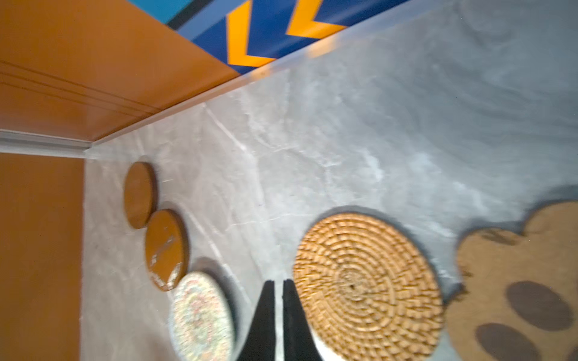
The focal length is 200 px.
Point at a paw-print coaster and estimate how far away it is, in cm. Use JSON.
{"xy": [512, 313], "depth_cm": 11.1}
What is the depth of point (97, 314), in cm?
46.6
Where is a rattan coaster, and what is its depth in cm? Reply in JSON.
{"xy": [368, 290], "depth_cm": 15.0}
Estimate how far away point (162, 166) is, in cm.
33.0
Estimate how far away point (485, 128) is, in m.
0.123
